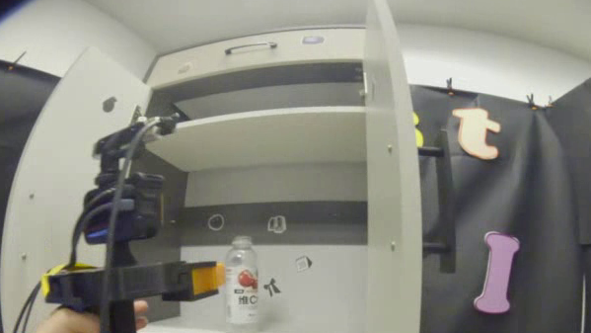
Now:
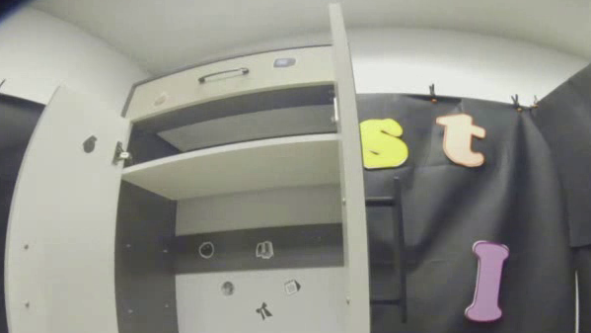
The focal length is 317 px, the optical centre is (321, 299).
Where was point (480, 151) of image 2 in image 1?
[495, 145]
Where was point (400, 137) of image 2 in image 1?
[416, 126]
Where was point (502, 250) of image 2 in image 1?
[513, 243]
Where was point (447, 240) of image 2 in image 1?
[460, 229]
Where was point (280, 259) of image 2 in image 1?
[293, 234]
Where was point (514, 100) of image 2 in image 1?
[529, 99]
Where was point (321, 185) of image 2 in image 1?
[337, 162]
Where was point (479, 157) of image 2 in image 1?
[493, 150]
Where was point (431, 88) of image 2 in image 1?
[448, 82]
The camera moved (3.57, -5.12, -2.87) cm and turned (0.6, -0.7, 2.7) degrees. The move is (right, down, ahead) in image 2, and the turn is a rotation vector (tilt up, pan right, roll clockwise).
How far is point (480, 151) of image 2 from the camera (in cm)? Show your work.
In image 1: (495, 145)
Lens distortion: too large to triangulate
Depth by eye: about 94.8 cm
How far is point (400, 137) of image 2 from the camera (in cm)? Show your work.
In image 1: (416, 126)
Lens distortion: too large to triangulate
Depth by eye: about 100.8 cm
